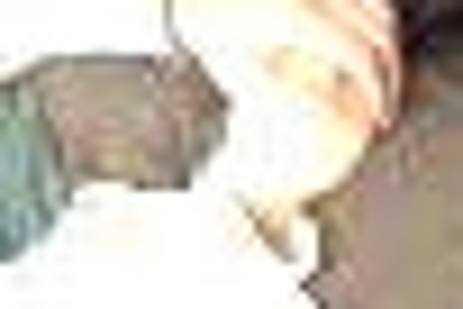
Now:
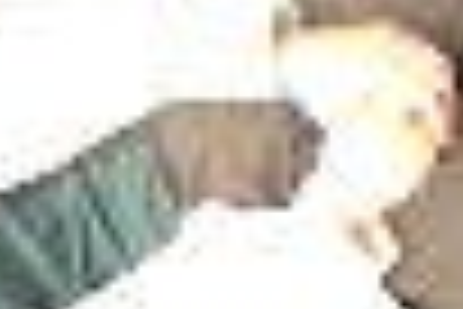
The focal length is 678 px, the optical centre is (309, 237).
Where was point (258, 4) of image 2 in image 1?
out of view
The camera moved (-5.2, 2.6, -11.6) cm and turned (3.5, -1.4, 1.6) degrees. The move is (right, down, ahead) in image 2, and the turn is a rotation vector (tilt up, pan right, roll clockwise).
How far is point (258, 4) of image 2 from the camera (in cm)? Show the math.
Match in image 1: out of view, so can't triangulate
Depth by eye ≈ 51.9 cm
